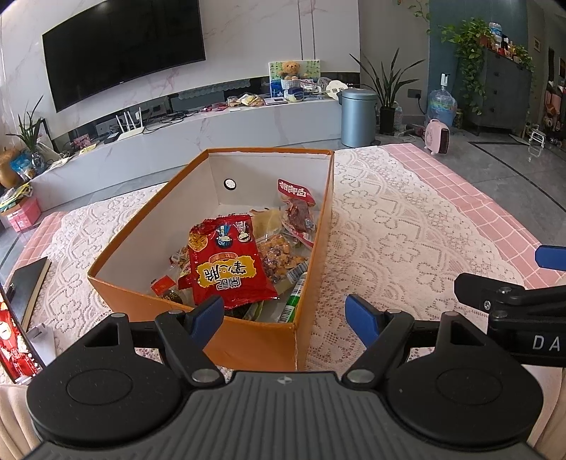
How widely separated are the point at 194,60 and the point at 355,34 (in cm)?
122.4

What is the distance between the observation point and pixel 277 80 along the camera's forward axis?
5.458 feet

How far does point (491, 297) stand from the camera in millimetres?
99

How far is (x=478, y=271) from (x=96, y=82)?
212.9cm

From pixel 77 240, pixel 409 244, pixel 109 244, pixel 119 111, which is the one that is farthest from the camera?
pixel 119 111

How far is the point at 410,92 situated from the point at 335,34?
2.971ft

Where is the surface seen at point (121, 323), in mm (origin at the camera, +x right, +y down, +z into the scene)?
(-59, 31, 79)

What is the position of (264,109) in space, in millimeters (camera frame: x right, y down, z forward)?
(-128, -827, 1574)

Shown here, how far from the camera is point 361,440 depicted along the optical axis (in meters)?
0.04

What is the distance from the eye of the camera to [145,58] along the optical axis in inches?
49.56

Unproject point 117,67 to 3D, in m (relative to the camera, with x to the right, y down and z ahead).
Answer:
(-1.108, -1.124, 1.226)

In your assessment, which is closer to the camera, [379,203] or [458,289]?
[458,289]

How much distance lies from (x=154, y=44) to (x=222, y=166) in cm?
155.5

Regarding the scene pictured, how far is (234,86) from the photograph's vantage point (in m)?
1.69

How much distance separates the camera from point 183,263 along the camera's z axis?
12.76 inches

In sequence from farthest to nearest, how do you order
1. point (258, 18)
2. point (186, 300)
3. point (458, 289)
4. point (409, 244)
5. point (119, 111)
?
point (119, 111), point (258, 18), point (409, 244), point (186, 300), point (458, 289)

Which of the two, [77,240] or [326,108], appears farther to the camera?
[326,108]

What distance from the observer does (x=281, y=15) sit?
136.7 cm

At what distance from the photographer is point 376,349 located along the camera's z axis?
0.07m

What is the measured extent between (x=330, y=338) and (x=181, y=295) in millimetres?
173

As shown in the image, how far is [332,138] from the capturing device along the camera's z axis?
1806 millimetres

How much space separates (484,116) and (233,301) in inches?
116.20
